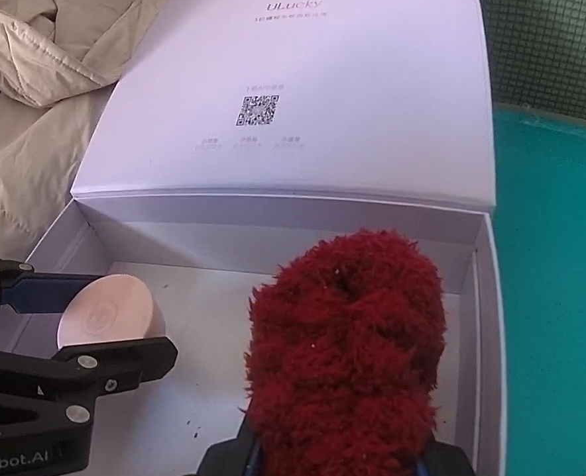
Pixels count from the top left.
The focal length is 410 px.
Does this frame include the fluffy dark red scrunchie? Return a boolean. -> true
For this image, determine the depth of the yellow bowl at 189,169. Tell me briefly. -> I can't spot any yellow bowl.
